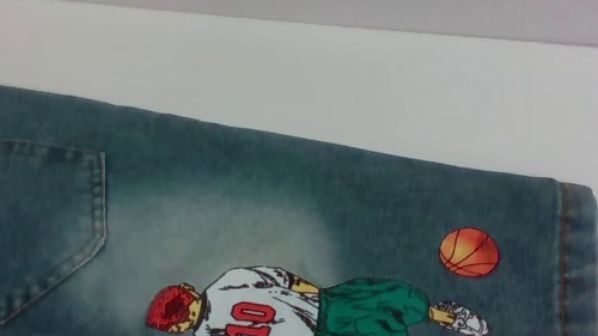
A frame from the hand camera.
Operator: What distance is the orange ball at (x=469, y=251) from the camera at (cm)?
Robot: ~34.9 centimetres
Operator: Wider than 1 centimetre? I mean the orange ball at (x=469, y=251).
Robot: Yep
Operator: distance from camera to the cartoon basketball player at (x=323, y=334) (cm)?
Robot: ~33.4 centimetres
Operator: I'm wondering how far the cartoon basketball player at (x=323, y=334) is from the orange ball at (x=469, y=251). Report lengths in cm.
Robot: ~8.2 centimetres
